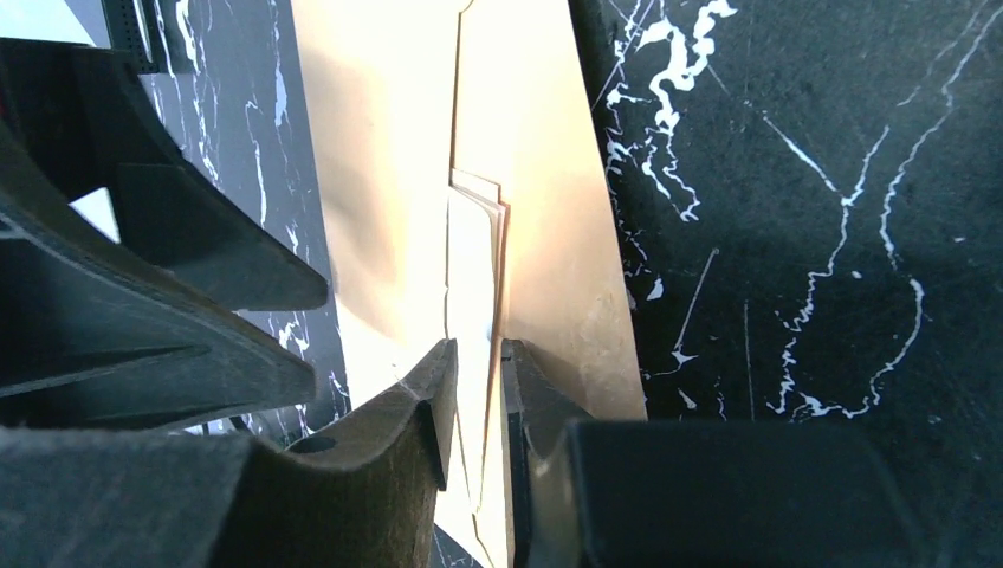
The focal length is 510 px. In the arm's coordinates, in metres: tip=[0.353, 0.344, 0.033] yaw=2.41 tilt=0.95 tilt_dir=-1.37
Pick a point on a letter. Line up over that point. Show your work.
Letter: pixel (473, 272)
Where the gripper would land: (502, 338)
Offset right in the image ≈ -0.012 m
Offset up in the image ≈ 0.018 m
Image right, in the arm's axes = (cos(yaw), sin(yaw)) = (cos(2.41), sin(2.41)) = (-0.744, 0.668)
Image up, in the arm's axes = (-sin(yaw), cos(yaw)) = (-0.668, -0.744)
Move = offset right · image right + offset up · image up = -0.012 · (-0.744, 0.668) + 0.018 · (-0.668, -0.744) = (-0.003, -0.021) m
New position = tip + move = (0.353, 0.344) + (-0.003, -0.021) = (0.350, 0.323) m
Length of the move = √((-0.003)² + (-0.021)²) = 0.021 m
Lined up to begin with (within 0.02 m)? 0.021 ≥ 0.02, so no
